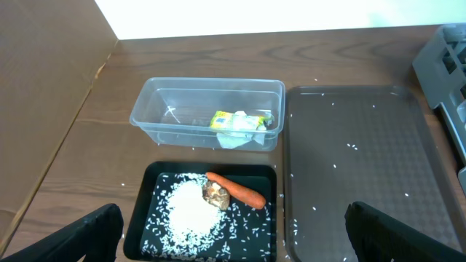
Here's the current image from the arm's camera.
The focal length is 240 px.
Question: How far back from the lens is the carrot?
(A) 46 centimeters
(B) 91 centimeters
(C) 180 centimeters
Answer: (A)

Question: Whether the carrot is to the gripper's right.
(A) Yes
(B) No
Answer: (A)

